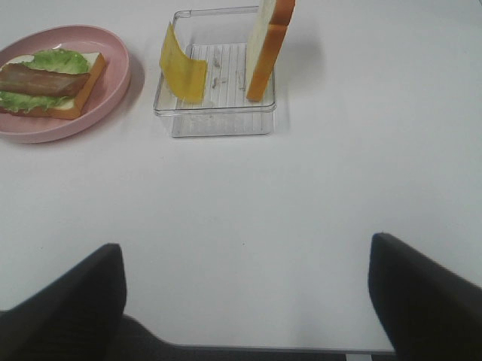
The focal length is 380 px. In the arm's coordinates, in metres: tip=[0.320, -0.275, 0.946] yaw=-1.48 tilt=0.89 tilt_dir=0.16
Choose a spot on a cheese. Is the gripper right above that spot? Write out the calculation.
Cheese: pixel (184, 71)
Spot straight below the gripper: (258, 339)
Error right in the picture ≈ -0.087 m
Error up in the picture ≈ 0.323 m
Picture right, in the arm's axes = (cos(yaw), sin(yaw)) = (cos(-1.48), sin(-1.48)) = (0.091, -0.996)
Picture up, in the arm's axes = (-sin(yaw), cos(yaw)) = (0.996, 0.091)
Move = error right × picture right + error up × picture up = -0.087 × (0.091, -0.996) + 0.323 × (0.996, 0.091) = (0.314, 0.116) m
Goal = tip + move = (0.320, -0.275) + (0.314, 0.116) = (0.634, -0.159) m
Distance to move = √(0.314² + 0.116²) = 0.335 m
Lined up (within 0.02 m)? 0.335 ≥ 0.02, so no
